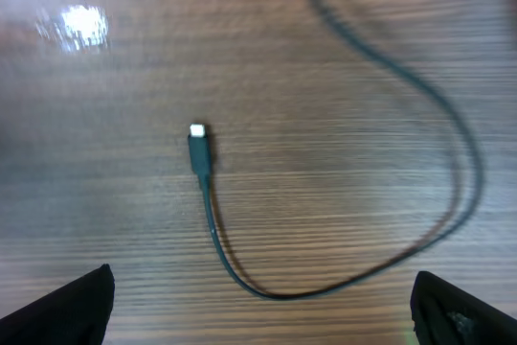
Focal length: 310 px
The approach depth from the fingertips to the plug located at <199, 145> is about 0.091 metres.
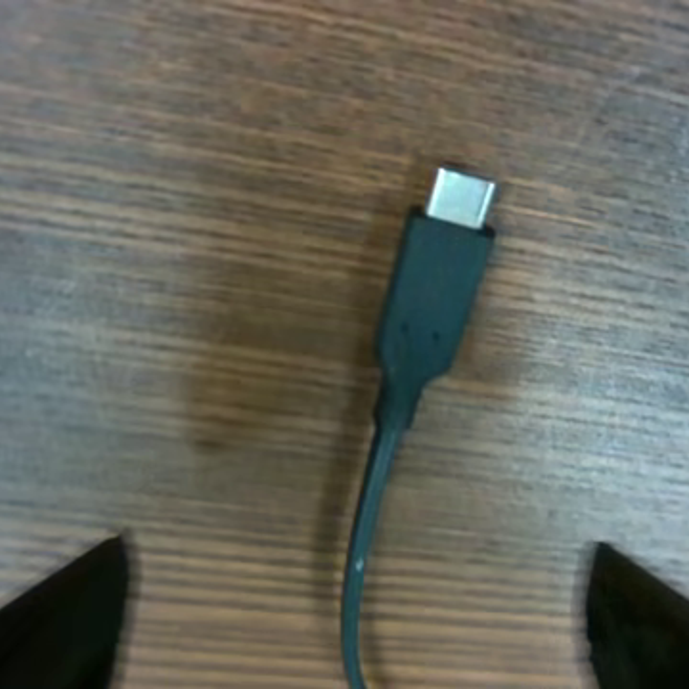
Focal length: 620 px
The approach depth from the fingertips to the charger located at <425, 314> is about 0.009 metres.
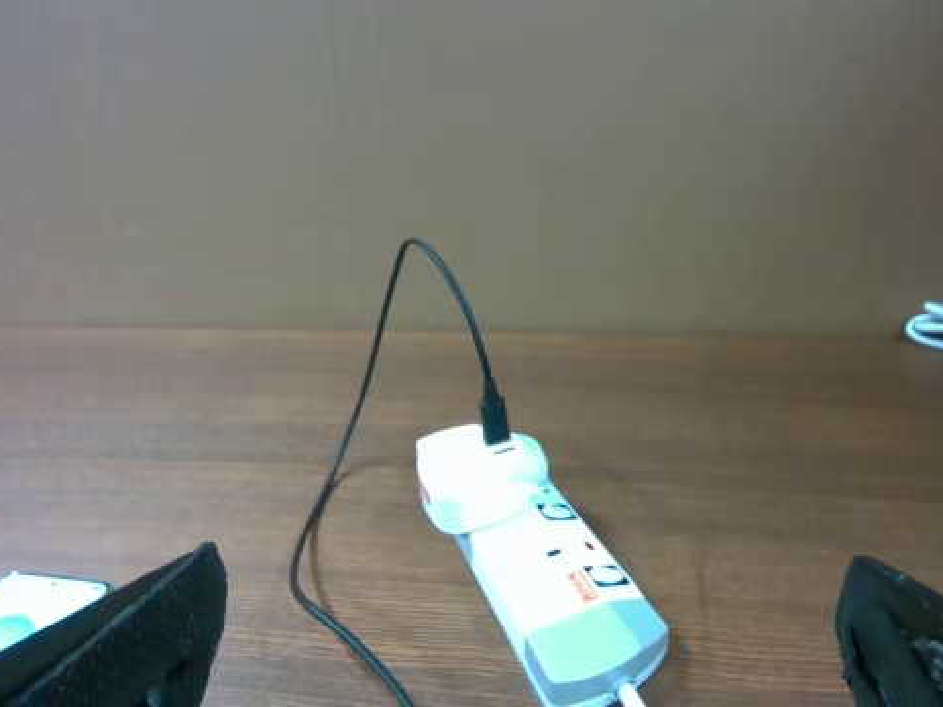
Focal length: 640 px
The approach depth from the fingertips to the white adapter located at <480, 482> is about 0.204 metres.
